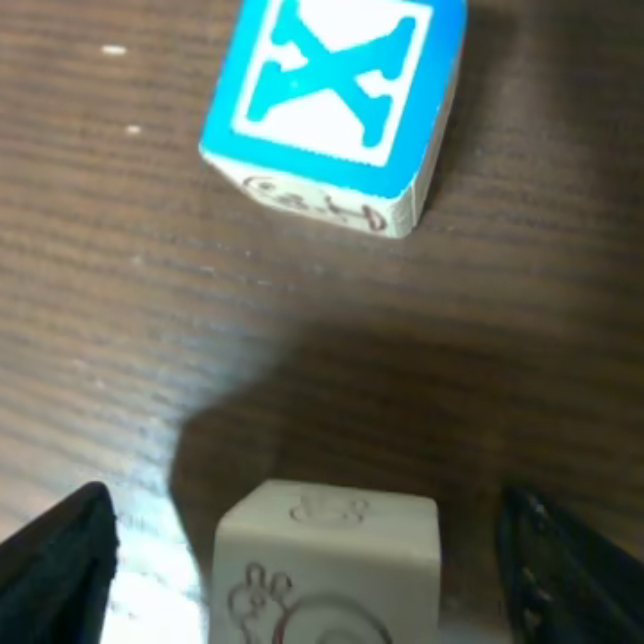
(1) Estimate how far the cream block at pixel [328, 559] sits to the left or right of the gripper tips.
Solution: 0.2 inches right
